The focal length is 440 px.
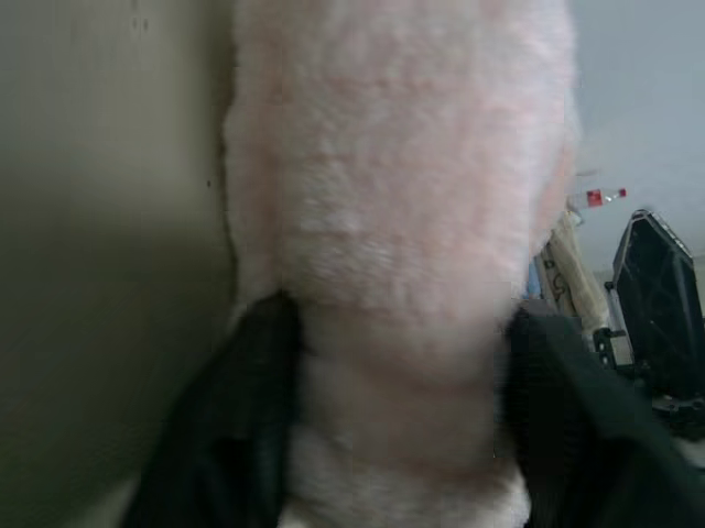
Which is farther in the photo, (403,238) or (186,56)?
(186,56)

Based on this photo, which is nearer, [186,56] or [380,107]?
[380,107]

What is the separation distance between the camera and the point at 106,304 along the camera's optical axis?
7.3cm

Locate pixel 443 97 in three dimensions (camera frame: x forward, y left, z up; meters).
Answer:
(0.066, -0.014, 0.026)

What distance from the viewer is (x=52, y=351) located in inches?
2.56

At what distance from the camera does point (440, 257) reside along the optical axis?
7.0 centimetres

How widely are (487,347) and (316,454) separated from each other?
0.035m

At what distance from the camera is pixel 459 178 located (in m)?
0.069

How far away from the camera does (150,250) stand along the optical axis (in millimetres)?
80

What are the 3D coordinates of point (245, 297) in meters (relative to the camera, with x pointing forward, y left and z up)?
(0.095, 0.023, -0.007)

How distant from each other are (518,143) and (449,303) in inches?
1.13

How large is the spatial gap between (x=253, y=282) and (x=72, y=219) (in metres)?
0.035

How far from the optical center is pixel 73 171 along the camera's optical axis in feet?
0.231

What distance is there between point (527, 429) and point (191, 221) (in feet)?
0.239

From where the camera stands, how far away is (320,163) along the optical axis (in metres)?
0.072

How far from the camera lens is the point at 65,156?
69 millimetres

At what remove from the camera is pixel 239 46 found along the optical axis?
8.9 cm

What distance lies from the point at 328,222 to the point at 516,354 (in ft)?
0.131

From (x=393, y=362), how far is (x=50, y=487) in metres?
0.055

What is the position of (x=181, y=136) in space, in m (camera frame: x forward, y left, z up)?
(0.087, 0.034, 0.026)
